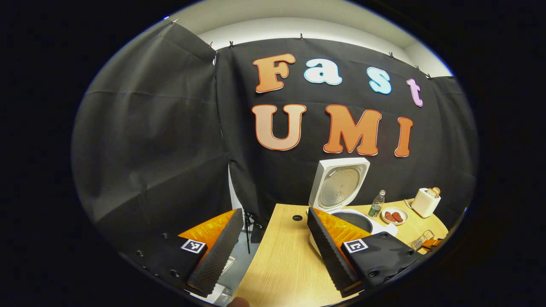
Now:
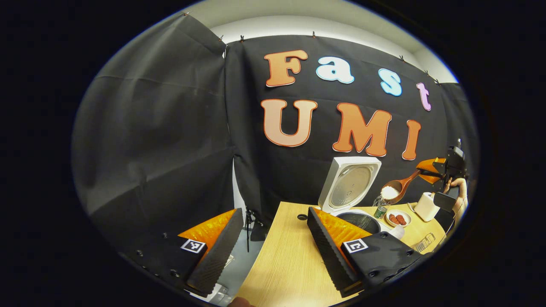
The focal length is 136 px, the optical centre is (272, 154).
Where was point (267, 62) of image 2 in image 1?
[256, 68]
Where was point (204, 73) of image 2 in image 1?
[195, 83]
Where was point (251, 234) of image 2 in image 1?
[250, 236]
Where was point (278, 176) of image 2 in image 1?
[273, 179]
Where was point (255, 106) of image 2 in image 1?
[247, 112]
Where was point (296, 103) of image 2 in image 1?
[285, 107]
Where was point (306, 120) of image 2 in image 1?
[296, 124]
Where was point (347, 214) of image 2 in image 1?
[338, 214]
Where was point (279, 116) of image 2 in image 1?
[270, 121]
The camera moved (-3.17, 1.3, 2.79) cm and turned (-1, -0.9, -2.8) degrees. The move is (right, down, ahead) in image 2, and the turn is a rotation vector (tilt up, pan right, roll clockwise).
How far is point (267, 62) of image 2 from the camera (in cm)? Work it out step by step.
In image 1: (256, 68)
Lens distortion: too large to triangulate
Depth: about 70.6 cm
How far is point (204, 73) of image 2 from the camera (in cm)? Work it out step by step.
In image 1: (195, 83)
Lens distortion: too large to triangulate
Depth: about 58.0 cm
